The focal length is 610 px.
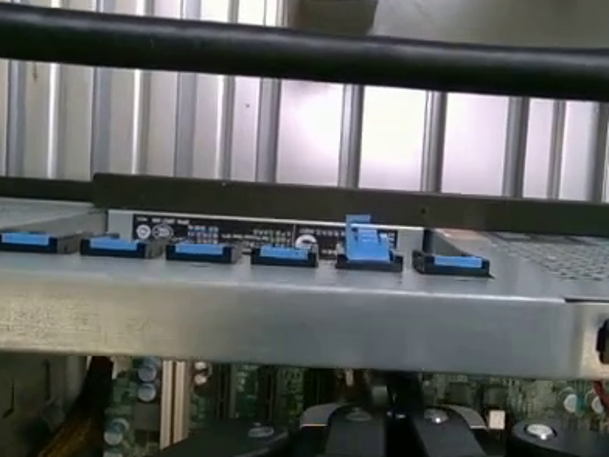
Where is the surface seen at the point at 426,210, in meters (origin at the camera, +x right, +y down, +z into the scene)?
(0.055, -0.008, 0.273)

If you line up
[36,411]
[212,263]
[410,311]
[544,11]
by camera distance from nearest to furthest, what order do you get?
[410,311] → [212,263] → [36,411] → [544,11]

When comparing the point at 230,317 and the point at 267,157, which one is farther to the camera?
the point at 267,157

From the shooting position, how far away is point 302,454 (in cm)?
11.1

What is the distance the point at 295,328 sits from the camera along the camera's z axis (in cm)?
12.2

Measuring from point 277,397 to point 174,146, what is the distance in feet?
0.411

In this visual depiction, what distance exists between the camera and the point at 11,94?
29.4cm

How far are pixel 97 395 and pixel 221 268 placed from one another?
0.385 feet

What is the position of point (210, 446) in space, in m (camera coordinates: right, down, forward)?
(-0.016, 0.037, 0.105)

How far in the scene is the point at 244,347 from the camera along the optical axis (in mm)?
123

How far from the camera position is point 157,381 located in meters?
0.279

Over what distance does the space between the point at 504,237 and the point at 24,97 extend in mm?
230

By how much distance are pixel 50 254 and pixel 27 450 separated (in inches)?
5.02

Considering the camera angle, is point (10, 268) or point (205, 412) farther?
point (205, 412)

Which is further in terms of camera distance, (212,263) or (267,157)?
(267,157)

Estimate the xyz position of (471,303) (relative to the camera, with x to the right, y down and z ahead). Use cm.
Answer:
(3.3, 1.5, 12.0)

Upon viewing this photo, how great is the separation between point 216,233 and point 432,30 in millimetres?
136

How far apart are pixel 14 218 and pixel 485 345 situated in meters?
0.165

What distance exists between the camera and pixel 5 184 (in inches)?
11.57

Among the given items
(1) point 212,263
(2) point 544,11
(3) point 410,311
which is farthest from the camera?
(2) point 544,11

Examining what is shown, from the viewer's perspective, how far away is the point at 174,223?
0.914 ft

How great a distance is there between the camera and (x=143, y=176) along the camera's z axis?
0.925 ft

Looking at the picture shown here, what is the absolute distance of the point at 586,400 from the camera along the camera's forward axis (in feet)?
0.891
